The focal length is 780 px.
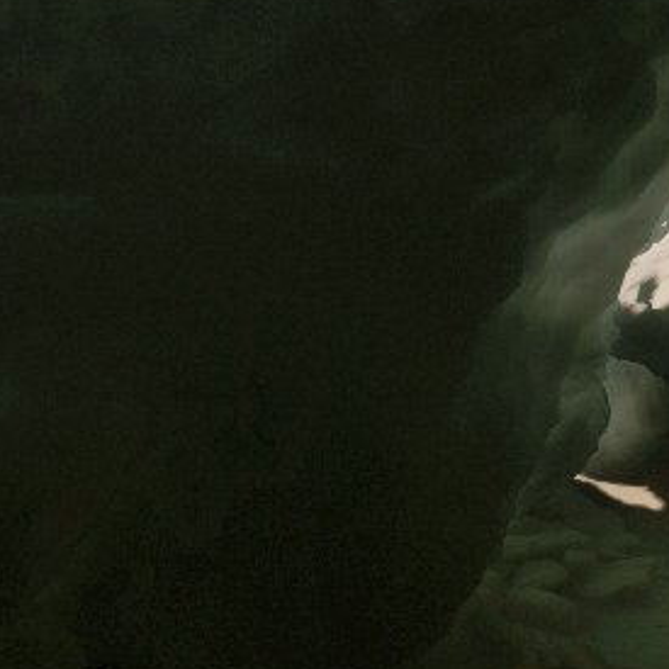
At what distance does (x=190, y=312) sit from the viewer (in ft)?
42.1

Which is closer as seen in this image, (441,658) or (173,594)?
(173,594)

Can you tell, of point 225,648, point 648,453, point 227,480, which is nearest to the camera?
point 225,648

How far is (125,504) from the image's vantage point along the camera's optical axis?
11.4 meters

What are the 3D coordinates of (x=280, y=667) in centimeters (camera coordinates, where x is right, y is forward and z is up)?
(-82, 1101, -499)

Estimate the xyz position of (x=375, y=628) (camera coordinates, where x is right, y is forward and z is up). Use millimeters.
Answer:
(627, 11260, -4508)

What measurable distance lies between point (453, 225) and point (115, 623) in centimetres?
812

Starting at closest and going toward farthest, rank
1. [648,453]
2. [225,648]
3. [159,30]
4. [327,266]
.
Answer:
[225,648] → [327,266] → [159,30] → [648,453]

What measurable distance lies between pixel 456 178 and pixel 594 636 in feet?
36.7

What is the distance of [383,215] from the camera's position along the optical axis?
513 inches

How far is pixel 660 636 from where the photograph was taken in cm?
1730

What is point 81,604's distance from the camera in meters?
11.7

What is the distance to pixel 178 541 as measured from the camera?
11.6 m

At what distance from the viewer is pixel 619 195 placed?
15057mm

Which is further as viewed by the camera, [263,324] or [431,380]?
[263,324]

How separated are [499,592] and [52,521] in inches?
513

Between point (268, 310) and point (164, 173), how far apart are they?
4.14 meters

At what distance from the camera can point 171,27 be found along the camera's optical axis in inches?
615

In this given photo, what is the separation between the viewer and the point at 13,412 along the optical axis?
10.6 meters

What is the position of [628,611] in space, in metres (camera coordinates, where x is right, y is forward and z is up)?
(7.85, 19.05, -7.33)

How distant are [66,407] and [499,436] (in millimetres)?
6921

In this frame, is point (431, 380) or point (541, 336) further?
point (541, 336)

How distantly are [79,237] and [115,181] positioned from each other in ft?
6.23
